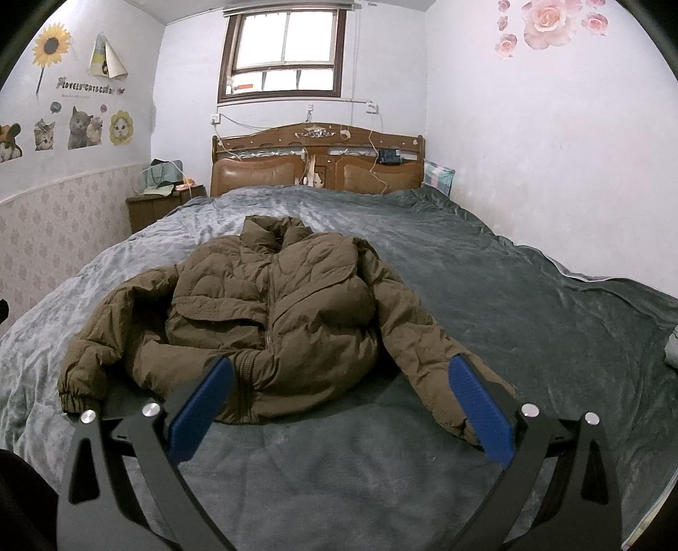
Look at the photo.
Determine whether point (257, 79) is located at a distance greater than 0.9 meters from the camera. Yes.
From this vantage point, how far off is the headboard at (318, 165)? Somewhere near 1.91 meters.
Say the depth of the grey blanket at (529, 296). It's about 0.57 meters away.
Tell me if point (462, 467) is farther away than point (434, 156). No.
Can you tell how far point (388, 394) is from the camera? It's about 0.31 meters away.
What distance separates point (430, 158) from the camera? Depth: 1.84 meters.
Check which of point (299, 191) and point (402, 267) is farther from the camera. Point (299, 191), by depth.
